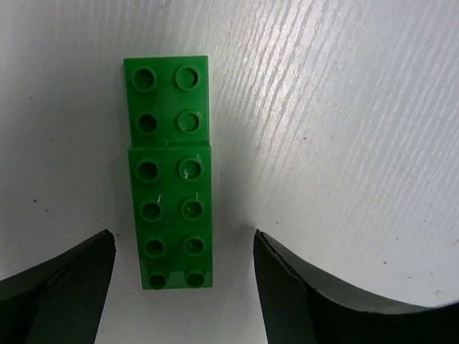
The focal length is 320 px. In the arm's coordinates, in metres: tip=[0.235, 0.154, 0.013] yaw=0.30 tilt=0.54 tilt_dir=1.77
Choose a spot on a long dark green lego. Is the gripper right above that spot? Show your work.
Long dark green lego: pixel (168, 90)
Going straight down, the gripper lands at: (183, 237)
Offset right in the picture ≈ -0.005 m
Offset up in the picture ≈ 0.064 m
Picture right, in the arm's axes = (cos(yaw), sin(yaw)) = (cos(0.30), sin(0.30)) = (0.955, 0.296)
Picture up, in the arm's axes = (-sin(yaw), cos(yaw)) = (-0.296, 0.955)
Move = offset right * picture right + offset up * picture up = -0.005 * (0.955, 0.296) + 0.064 * (-0.296, 0.955) = (-0.024, 0.060) m
New position = tip + move = (0.235, 0.154) + (-0.024, 0.060) = (0.211, 0.214) m
Distance to move = sqrt((-0.024)^2 + 0.060^2) = 0.065 m
Lined up (within 0.02 m)? 0.065 >= 0.02, so no
